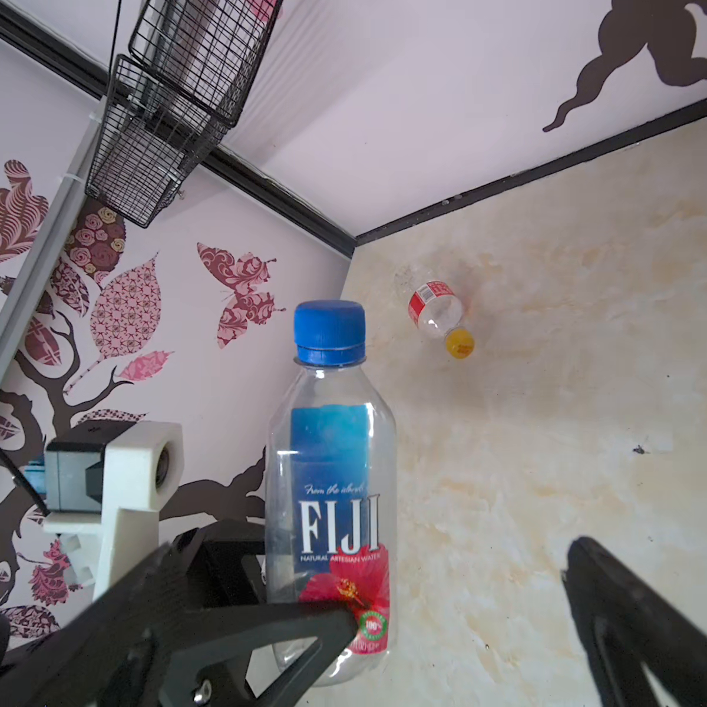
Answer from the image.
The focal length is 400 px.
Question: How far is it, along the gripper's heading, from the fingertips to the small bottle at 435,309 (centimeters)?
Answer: 38.1 centimeters

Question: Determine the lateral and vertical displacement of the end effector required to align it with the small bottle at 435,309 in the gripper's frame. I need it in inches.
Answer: 2.7 inches to the right and 3.7 inches down

